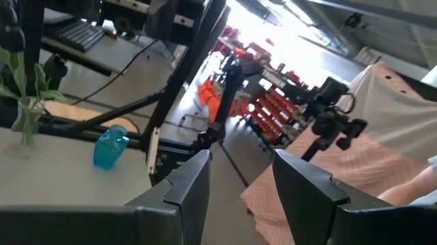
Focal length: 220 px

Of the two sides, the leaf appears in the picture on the left.
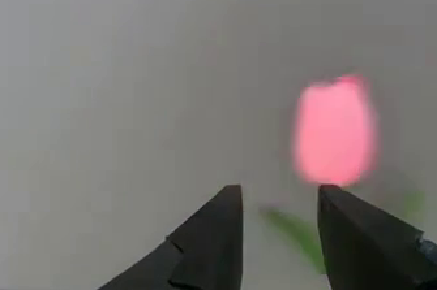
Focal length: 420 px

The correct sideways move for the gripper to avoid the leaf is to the left.
